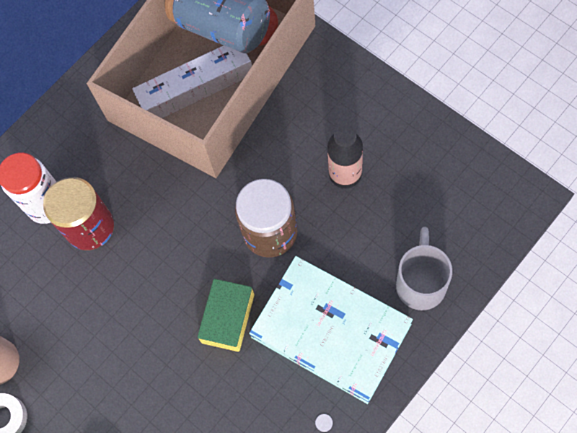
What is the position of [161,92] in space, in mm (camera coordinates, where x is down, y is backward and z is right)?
(-188, -1354, -191)

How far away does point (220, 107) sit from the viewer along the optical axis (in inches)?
54.63

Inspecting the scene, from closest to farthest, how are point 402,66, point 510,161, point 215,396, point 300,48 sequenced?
point 215,396 → point 510,161 → point 300,48 → point 402,66

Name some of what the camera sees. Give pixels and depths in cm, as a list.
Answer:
- book (331, 329): 123.0 cm
- jar (266, 218): 119.8 cm

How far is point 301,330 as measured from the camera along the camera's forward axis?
123.2cm

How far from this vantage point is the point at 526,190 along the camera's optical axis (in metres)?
1.313

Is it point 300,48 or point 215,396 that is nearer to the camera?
point 215,396

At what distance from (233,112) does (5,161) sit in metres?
0.323

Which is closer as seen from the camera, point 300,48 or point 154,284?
point 154,284

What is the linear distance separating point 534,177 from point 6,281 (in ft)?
2.591

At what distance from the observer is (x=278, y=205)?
120.3 cm

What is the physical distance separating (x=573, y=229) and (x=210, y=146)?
1.072 meters

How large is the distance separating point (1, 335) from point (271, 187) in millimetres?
447

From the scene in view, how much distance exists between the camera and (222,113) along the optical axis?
49.33 inches

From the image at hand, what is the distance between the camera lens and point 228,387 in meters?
1.241

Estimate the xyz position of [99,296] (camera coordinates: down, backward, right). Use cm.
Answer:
(11.5, -129.8, -27.4)

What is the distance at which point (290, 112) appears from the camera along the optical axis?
138.1 centimetres

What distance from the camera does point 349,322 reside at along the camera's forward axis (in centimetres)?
123.1
